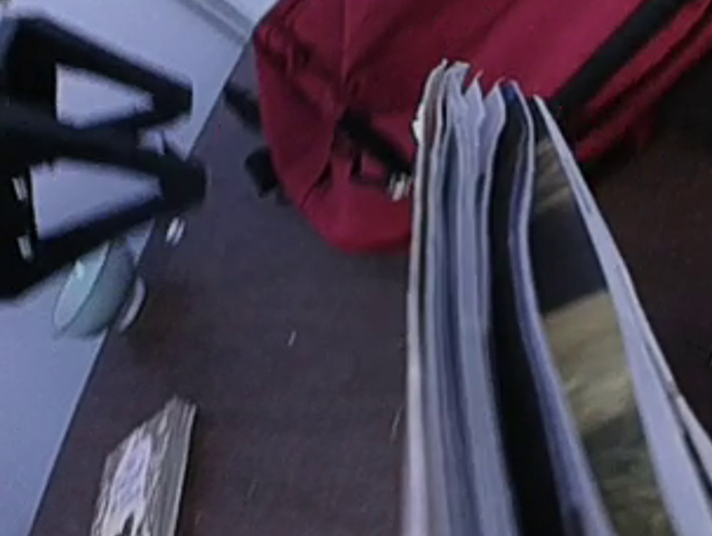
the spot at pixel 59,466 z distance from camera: 713 mm
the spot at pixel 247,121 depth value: 742 mm
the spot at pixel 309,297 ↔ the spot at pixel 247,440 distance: 95 mm
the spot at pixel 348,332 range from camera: 440 mm
